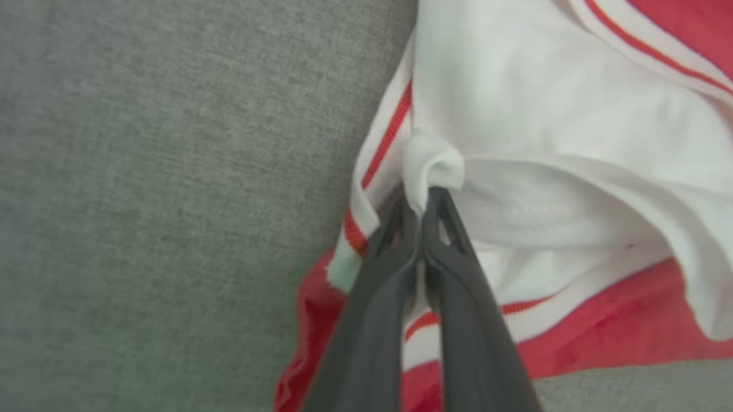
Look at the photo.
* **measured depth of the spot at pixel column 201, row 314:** 10.4cm
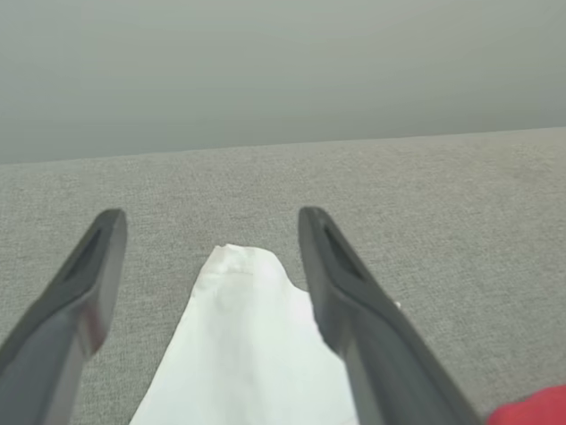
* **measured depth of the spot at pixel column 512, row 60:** 65.9cm
